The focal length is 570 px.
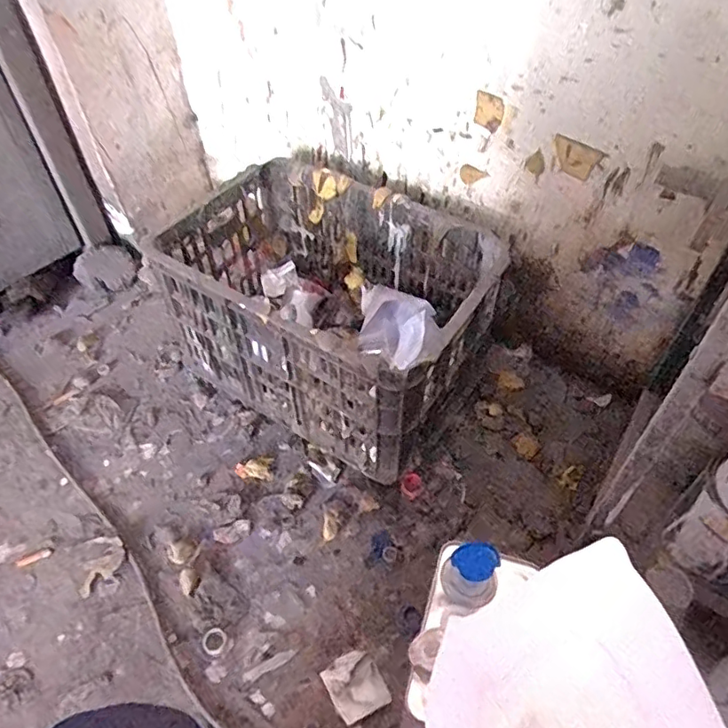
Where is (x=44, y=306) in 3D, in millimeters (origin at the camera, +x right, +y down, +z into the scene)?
(-618, -111, 1100)

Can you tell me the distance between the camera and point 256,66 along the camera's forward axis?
1030 mm

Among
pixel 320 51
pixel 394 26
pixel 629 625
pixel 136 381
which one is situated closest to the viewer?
pixel 629 625

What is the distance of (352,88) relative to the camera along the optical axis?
3.050 feet

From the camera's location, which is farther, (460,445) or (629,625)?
(460,445)

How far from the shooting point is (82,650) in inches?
28.79

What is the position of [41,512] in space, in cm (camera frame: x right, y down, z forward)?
(-48.5, 22.3, 85.4)

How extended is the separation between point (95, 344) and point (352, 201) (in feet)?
1.816

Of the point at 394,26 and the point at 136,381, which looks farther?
the point at 136,381

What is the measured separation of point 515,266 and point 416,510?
1.430 feet

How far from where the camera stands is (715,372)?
1.514 ft

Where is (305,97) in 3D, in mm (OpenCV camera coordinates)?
(-102, -468, 997)

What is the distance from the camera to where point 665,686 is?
0.233m

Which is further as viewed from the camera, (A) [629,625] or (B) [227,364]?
(B) [227,364]

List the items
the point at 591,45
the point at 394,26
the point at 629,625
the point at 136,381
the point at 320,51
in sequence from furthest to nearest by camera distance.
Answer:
1. the point at 136,381
2. the point at 320,51
3. the point at 394,26
4. the point at 591,45
5. the point at 629,625

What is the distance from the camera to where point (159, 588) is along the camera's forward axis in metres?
0.782

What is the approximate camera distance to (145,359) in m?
1.058

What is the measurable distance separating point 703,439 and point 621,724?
52.6 cm

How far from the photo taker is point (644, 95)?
0.684 metres

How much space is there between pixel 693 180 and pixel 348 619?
0.674m

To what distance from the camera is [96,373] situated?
1031 mm

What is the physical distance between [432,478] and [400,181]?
50.6 centimetres

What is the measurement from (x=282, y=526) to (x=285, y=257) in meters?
0.534
